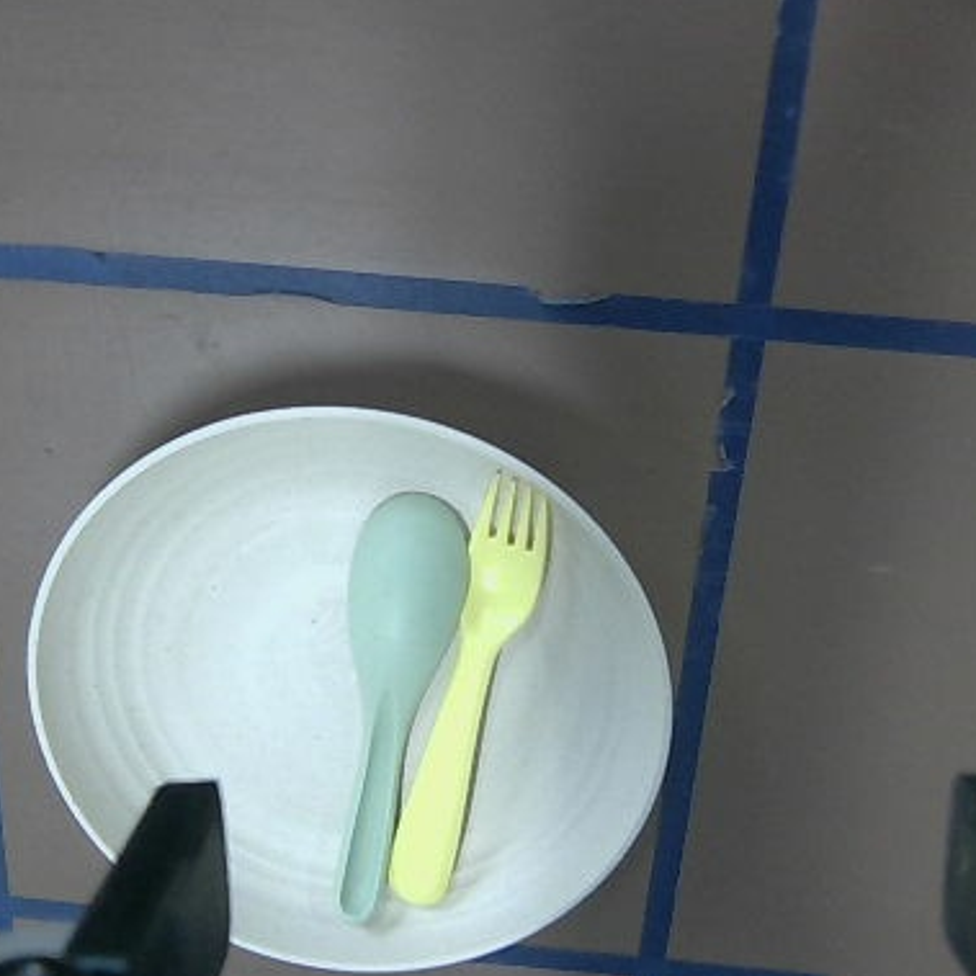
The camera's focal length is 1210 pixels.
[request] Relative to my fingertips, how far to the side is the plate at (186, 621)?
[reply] 11.6 cm left
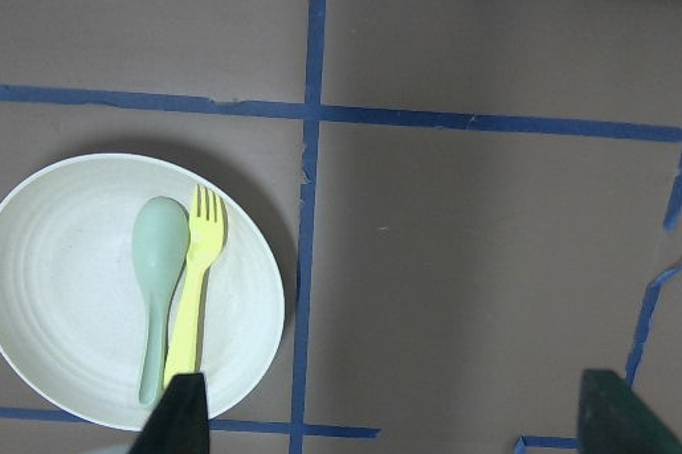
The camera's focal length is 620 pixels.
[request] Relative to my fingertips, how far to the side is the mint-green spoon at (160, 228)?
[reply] 13.6 cm left
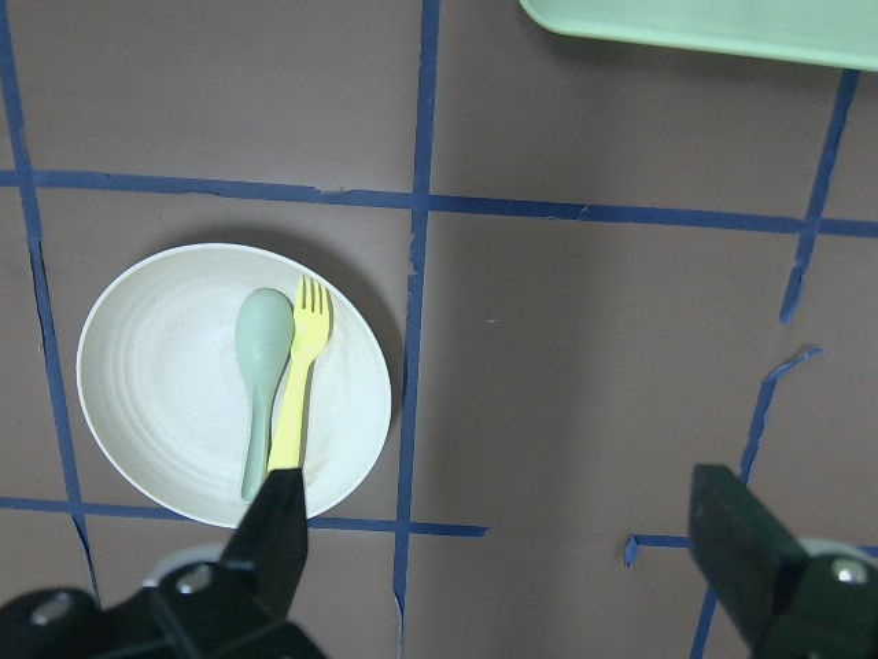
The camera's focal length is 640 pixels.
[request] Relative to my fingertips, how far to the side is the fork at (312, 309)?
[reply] 10.4 cm left
